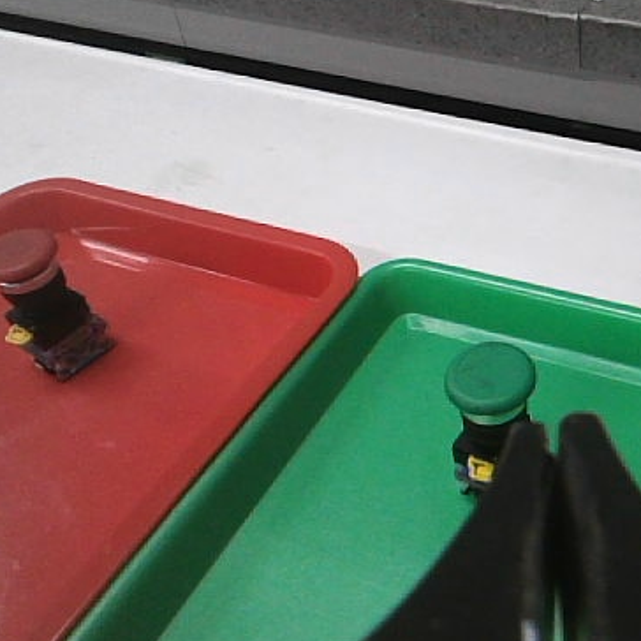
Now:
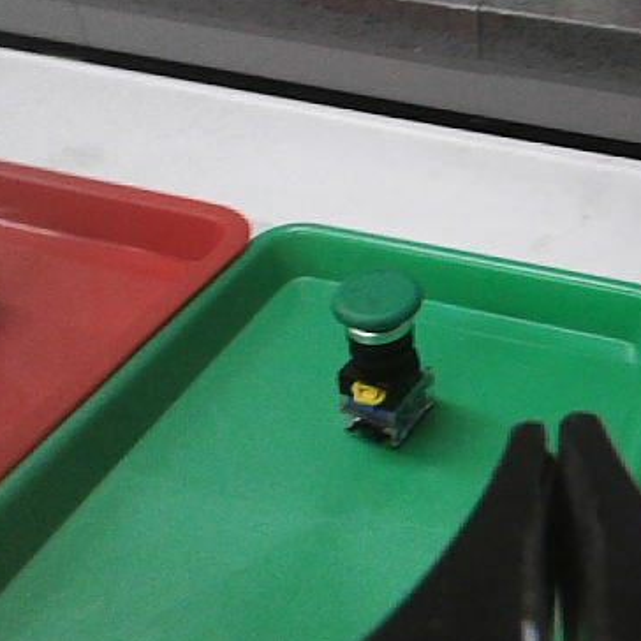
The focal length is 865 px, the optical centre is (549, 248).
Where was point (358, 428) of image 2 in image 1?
[472, 492]
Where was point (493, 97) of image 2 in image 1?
[595, 104]
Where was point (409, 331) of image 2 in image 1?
[523, 410]
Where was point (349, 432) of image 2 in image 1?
[464, 494]
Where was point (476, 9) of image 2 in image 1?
[576, 18]
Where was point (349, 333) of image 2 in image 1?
[464, 415]
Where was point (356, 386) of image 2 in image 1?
[471, 460]
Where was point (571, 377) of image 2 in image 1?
out of view
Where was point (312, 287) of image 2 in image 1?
[420, 325]
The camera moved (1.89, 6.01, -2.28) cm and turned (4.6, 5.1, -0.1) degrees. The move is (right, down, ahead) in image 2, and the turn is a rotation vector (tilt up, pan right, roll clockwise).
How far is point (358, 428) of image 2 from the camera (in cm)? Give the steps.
Match in image 1: (472, 492)
Lens distortion: small
Without the rotation = (472, 492) rotated by (-4.6, -5.1, 0.1) degrees = (390, 572)
Parallax in y = 572 - 428 = 144 px
Pixels from centre = 572 - 248 = 324 px
Depth = (focal length * move down - pixels from centre * move ahead) / parallax = (865 * 6.01 - 324 * (-2.28)) / 144 = (5198.65 - (-738.72)) / 144 = 5937.37 / 144 = 41.2 cm
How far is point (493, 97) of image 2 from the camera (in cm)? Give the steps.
Match in image 1: (595, 104)
Lens distortion: small
Without the rotation = (595, 104) rotated by (-4.6, -5.1, 0.1) degrees = (518, 175)
Parallax in y = 175 - 97 = 78 px
Pixels from centre = 175 - 248 = -73 px
Depth = (focal length * move down - pixels from centre * move ahead) / parallax = (865 * 6.01 - (-73) * (-2.28)) / 78 = (5198.65 - 166.44) / 78 = 5032.21 / 78 = 64.5 cm
